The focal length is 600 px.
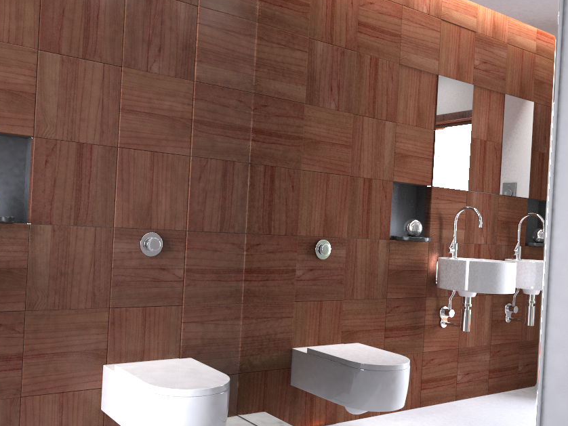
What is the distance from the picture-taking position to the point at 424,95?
1909 millimetres

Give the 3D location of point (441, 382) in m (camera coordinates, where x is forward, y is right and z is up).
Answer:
(1.79, 0.47, -0.51)

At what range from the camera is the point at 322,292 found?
225 centimetres

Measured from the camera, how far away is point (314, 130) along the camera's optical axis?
2.35 m

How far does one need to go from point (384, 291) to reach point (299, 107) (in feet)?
2.82

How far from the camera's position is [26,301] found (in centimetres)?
217

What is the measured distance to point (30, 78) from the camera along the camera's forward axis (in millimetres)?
2179

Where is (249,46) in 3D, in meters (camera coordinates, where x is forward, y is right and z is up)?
(2.71, -0.15, 0.75)

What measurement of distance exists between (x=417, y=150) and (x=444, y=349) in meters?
0.62

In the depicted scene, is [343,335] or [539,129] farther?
[343,335]

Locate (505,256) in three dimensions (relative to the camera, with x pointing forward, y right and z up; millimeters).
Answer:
(1640, 602, -118)

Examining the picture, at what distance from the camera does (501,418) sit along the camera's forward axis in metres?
1.62

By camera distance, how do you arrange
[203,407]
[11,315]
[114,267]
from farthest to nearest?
1. [114,267]
2. [11,315]
3. [203,407]

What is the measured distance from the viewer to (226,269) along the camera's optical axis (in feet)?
8.69

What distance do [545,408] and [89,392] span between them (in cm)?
164

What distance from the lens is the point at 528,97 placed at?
5.31ft

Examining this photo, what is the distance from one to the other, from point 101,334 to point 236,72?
126 cm

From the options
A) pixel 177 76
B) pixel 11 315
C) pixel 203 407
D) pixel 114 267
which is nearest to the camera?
pixel 203 407

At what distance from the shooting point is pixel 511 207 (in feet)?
5.37

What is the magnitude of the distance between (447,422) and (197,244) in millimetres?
1268

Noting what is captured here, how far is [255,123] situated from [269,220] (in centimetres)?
45

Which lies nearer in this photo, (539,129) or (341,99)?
(539,129)

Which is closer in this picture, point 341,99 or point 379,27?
point 379,27
